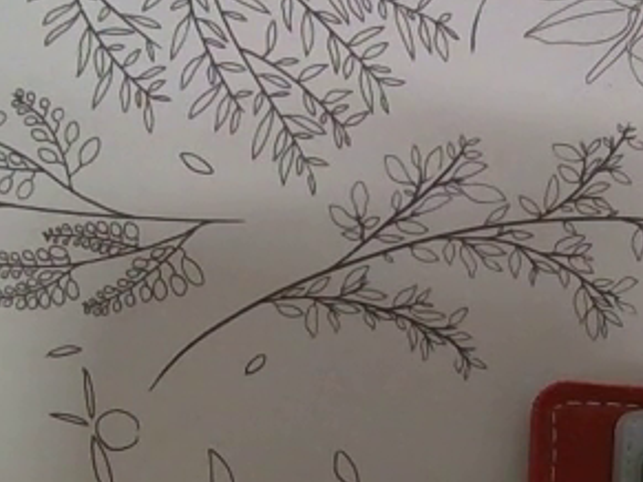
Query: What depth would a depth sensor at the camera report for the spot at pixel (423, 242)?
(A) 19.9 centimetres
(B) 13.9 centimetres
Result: (B)
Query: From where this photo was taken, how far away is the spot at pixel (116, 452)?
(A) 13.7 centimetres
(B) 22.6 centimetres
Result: (A)
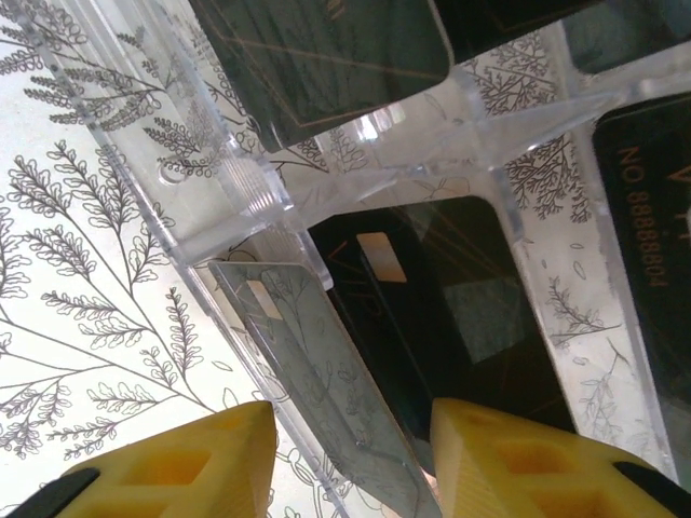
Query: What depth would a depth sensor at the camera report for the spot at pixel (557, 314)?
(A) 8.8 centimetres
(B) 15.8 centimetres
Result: (B)
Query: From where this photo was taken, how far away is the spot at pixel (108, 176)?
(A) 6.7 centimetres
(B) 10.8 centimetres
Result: (B)
